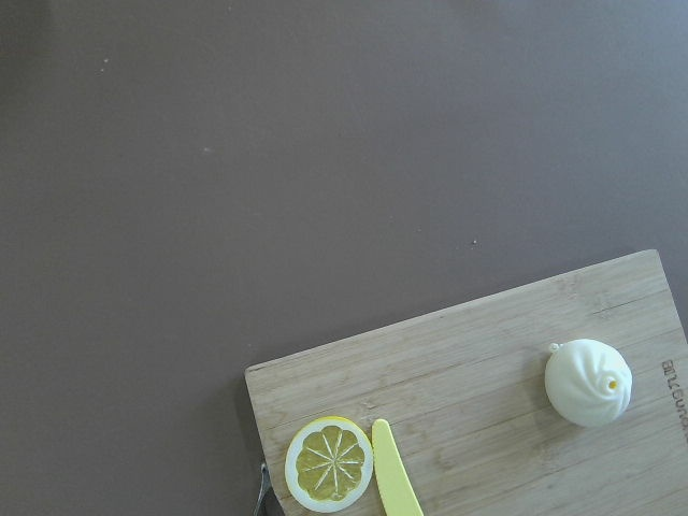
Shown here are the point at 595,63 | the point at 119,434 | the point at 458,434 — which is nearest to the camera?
the point at 119,434

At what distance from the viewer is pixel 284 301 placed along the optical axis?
0.355 meters

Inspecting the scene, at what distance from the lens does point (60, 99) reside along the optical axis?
1.136ft

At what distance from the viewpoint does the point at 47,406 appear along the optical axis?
319mm

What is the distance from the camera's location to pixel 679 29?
0.448m

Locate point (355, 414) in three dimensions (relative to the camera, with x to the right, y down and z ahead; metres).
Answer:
(0.007, 0.103, 0.335)

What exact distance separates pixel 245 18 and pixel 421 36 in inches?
5.48

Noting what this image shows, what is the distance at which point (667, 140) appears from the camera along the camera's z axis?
1.410 ft

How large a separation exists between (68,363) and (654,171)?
47.5 centimetres

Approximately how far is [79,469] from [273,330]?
150mm

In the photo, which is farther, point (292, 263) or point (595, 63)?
point (595, 63)

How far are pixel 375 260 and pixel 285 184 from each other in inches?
3.42

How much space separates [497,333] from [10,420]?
0.329m

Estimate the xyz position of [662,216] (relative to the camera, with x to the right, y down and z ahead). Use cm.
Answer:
(26.7, -3.7, 41.9)

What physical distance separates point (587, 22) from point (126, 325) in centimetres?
44.6

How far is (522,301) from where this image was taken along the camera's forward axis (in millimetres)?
369

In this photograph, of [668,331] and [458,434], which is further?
[668,331]

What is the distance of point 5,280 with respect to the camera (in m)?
0.325

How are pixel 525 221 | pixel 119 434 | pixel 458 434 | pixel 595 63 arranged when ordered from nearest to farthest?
pixel 119 434, pixel 458 434, pixel 525 221, pixel 595 63

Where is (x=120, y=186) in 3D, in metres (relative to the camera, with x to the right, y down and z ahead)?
(-0.154, -0.051, 0.345)

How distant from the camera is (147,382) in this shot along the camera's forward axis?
33.2 cm

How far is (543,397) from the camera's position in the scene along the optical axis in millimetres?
361

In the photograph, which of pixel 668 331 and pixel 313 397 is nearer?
pixel 313 397
